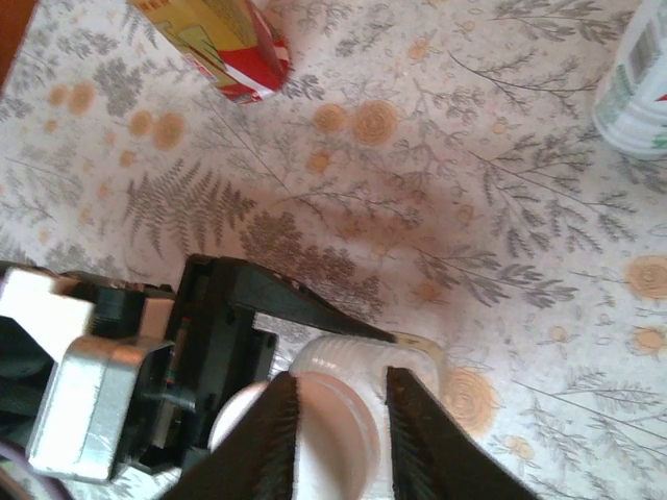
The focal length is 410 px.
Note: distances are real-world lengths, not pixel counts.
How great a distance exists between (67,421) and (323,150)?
0.269m

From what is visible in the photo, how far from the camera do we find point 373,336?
18.1 cm

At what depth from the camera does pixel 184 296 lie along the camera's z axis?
188 millimetres

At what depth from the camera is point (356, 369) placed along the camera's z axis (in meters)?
0.154

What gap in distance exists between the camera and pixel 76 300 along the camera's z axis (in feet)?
0.435

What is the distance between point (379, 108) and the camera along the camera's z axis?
0.329 metres

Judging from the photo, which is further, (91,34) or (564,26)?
(91,34)

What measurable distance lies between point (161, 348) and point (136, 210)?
306mm

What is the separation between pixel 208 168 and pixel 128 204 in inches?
3.95

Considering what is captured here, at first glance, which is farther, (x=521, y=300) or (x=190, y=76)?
(x=190, y=76)

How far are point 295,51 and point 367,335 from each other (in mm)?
294

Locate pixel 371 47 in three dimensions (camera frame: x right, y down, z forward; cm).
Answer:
(3.1, -17.4, 34.0)

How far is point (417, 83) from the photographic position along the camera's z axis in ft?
1.053

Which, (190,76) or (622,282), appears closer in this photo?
(622,282)

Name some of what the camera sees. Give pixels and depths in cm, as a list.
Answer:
- white printed bottle [638, 89]: 20.5 cm
- amber bottle [225, 41]: 29.4 cm
- white cap [337, 417]: 10.3 cm

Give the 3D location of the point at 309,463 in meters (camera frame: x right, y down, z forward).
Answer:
(-0.006, 0.049, 0.094)

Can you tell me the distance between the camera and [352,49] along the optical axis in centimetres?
34.7

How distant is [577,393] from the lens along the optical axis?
0.822 ft
